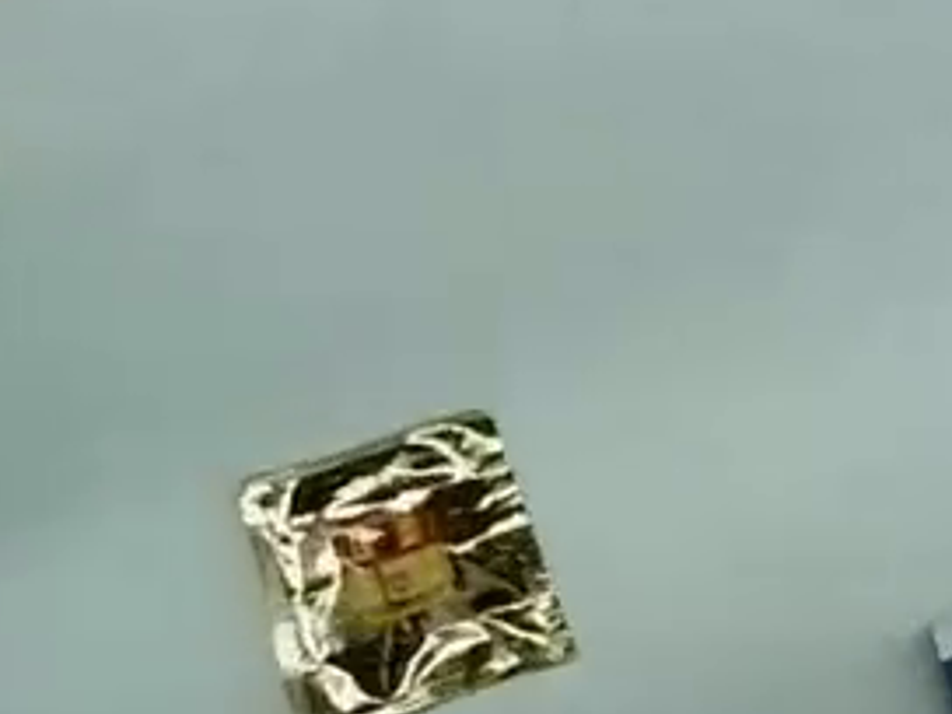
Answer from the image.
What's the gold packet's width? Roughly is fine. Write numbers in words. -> six centimetres
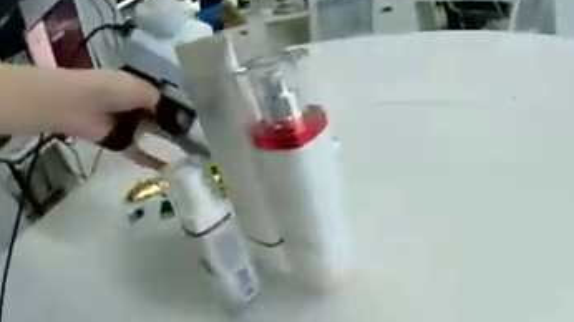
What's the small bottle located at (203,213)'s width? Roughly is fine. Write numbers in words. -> three centimetres
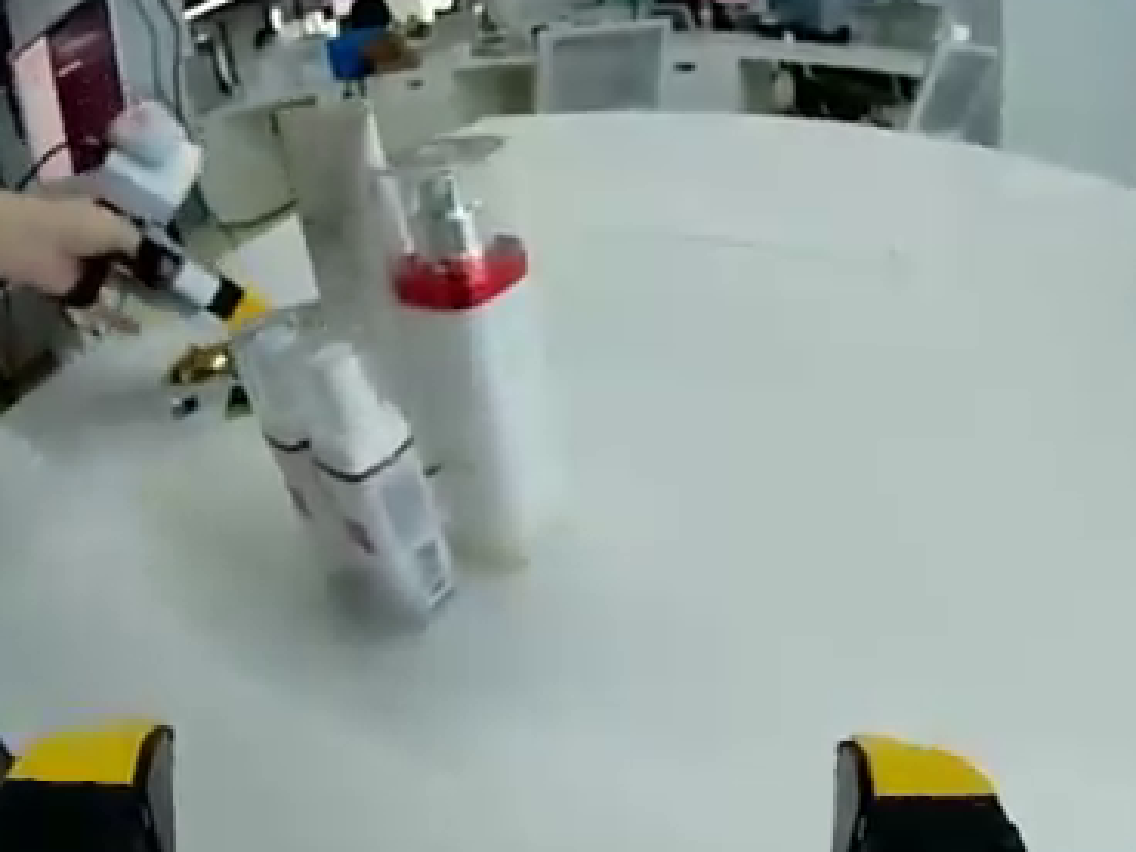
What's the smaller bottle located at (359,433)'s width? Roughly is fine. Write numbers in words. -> three centimetres
